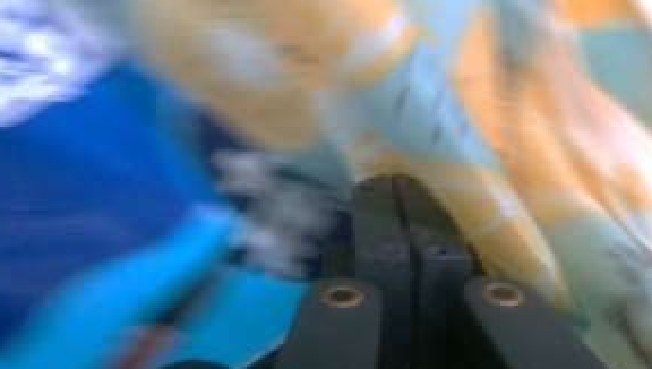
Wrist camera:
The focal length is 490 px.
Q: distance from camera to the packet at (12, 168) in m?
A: ~0.113 metres
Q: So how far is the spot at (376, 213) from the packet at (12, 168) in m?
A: ~0.085 metres
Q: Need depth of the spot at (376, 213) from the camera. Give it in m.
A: ~0.085 metres
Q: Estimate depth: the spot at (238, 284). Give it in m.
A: ~0.112 metres
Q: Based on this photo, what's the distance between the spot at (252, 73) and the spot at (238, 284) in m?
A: ~0.049 metres
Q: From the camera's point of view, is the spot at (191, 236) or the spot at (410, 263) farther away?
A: the spot at (191, 236)
